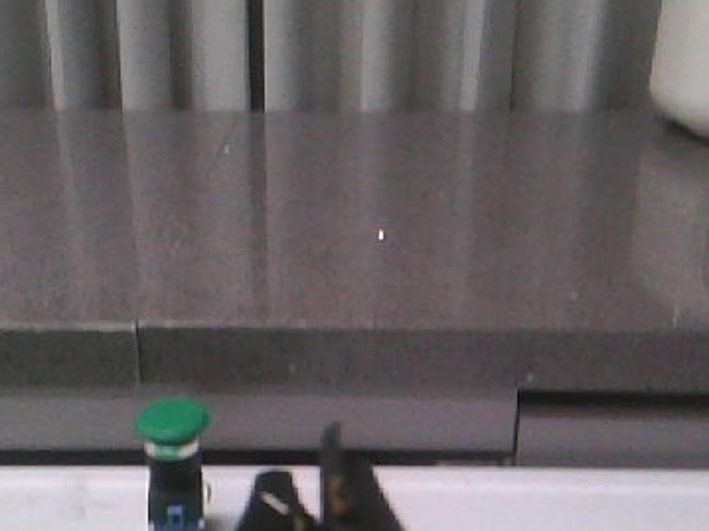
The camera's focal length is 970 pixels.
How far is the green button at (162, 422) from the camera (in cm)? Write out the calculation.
True size ~ 3.7 cm
Edge pixels: (137, 422), (208, 422)
Size in pixels = 208 - 137 = 71 px
Depth = focal length * true size / size in pixels = 970 * 3.7 / 71 = 50.5 cm
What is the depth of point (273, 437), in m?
0.606
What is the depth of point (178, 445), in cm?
49.5
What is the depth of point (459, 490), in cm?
57.8
